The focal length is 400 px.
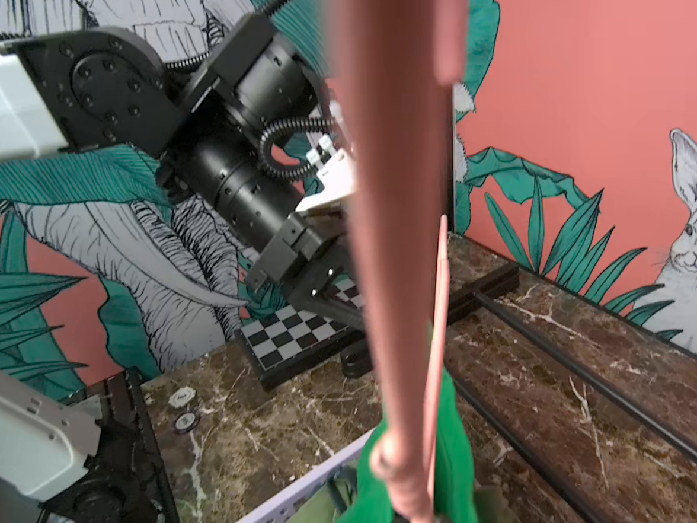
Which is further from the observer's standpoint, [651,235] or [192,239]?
[192,239]

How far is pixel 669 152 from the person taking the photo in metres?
0.530

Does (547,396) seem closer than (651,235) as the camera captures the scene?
Yes

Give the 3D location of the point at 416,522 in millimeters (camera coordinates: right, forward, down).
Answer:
(14, 76, 50)

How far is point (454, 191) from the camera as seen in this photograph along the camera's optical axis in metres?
0.961

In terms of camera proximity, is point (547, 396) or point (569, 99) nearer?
point (547, 396)

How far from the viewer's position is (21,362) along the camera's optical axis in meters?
0.675

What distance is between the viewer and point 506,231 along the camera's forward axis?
85.4 centimetres

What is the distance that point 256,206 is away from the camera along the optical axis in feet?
1.024

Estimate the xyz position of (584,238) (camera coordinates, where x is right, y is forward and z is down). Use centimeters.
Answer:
(44.0, 68.9, -4.1)

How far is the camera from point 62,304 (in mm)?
675

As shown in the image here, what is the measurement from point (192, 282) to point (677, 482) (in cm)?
78.1

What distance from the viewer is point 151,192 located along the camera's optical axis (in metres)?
0.679

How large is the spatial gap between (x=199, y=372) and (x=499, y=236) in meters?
0.658

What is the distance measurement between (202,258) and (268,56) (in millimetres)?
502

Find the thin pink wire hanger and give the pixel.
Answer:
[403,287]

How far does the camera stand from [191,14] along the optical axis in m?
0.622

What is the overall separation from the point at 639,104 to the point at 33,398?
79.3cm
